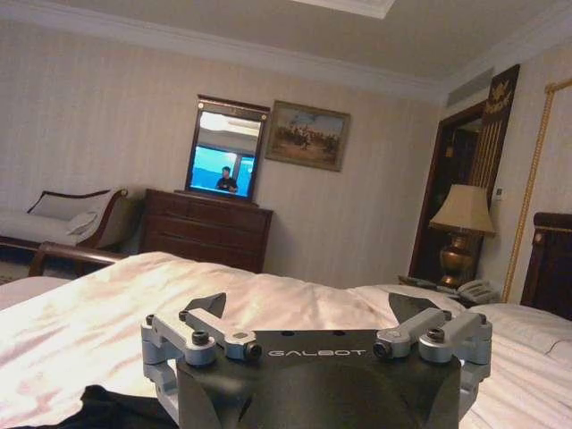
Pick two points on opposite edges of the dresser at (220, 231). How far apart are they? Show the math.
True span ≈ 109.5 cm
Edges: (144, 217), (266, 240)
Span in the image = sqrt((266 - 144)^2 + (240 - 217)^2) = 124 px
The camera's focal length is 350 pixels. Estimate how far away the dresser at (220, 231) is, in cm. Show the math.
Depth = focal length * true span / span in the image = 350 * 109.5 / 124 = 309.1 cm
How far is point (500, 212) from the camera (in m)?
2.411
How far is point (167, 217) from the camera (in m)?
3.123
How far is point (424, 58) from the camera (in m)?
3.177
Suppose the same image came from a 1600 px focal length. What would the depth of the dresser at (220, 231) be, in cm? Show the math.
Depth = focal length * true span / span in the image = 1600 * 109.5 / 124 = 1412.9 cm
